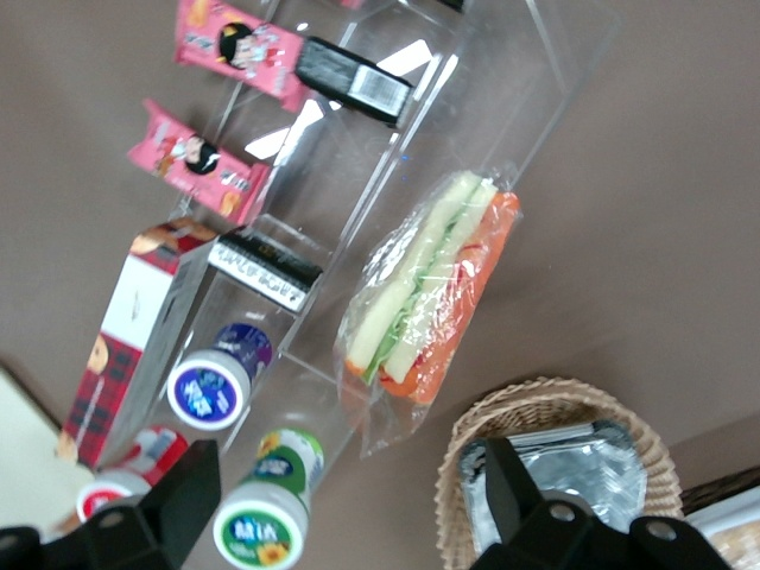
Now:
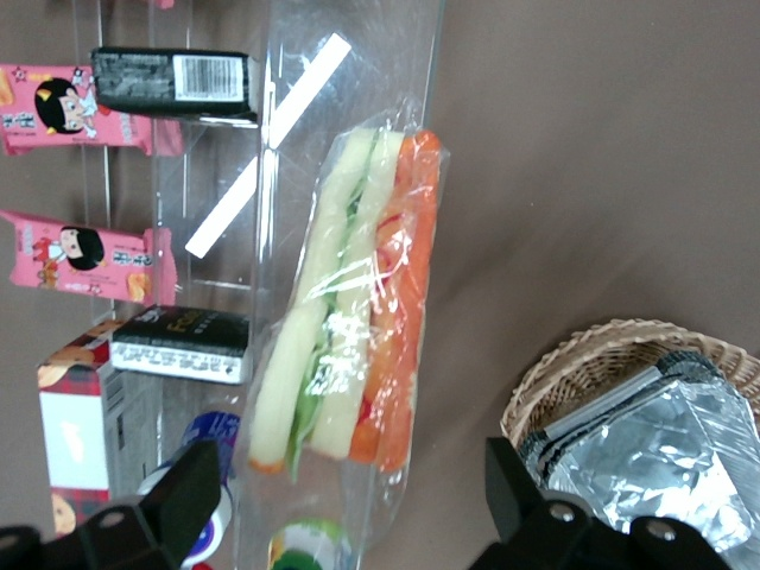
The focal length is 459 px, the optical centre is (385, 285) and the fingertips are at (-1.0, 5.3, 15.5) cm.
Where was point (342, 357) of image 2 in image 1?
[414, 322]
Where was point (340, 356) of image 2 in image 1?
[413, 321]
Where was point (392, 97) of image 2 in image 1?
[500, 161]
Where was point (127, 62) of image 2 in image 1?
[327, 55]
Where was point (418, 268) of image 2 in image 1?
[478, 286]
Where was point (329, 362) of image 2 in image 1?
[406, 322]
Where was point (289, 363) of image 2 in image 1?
[383, 312]
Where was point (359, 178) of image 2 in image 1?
[458, 209]
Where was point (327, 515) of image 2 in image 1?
[314, 434]
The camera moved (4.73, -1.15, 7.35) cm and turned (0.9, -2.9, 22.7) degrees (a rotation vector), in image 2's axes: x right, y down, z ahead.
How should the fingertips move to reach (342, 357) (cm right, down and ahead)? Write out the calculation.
Same point in image 1: (414, 322)
Lens distortion: small
With the camera's turn undone = (414, 322) rotated by (-0.9, 2.9, -22.7) degrees = (450, 311)
Shift in x = 450 - 342 = 108 px
Pixels from centre = 450 - 385 = 65 px
Depth = (focal length * move right - pixels from centre * move ahead) / shift = (459 * 4.73 - 65 * 7.35) / 108 = (2171.07 - 477.75) / 108 = 1693.32 / 108 = 15.7 cm
Right of the camera = (x - centre x) * depth / focal length = (342 - 385) * 15.7 / 459 = -1.5 cm
Down from the camera = (y - centre y) * depth / focal length = (357 - 285) * 15.7 / 459 = 2.5 cm
From the fingertips = (right, down, depth) - fingertips = (-1.5, 2.5, 15.7) - (-1.0, 5.3, 15.5) = (-0.5, -2.8, 0.2) cm
Between the fingers? no
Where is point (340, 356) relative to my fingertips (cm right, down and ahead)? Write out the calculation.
Same point in image 1: (413, 321)
Lens distortion: small
With the camera's turn undone = (413, 321) rotated by (-0.9, 2.9, -22.7) degrees = (449, 310)
Shift in x = 449 - 340 = 109 px
Pixels from centre = 449 - 385 = 64 px
Depth = (focal length * move right - pixels from centre * move ahead) / shift = (459 * 4.73 - 64 * 7.35) / 109 = (2171.07 - 470.4) / 109 = 1700.67 / 109 = 15.6 cm
Right of the camera = (x - centre x) * depth / focal length = (340 - 385) * 15.6 / 459 = -1.5 cm
Down from the camera = (y - centre y) * depth / focal length = (356 - 285) * 15.6 / 459 = 2.4 cm
From the fingertips = (right, down, depth) - fingertips = (-1.5, 2.4, 15.6) - (-1.0, 5.3, 15.5) = (-0.5, -2.9, 0.1) cm
Between the fingers? no
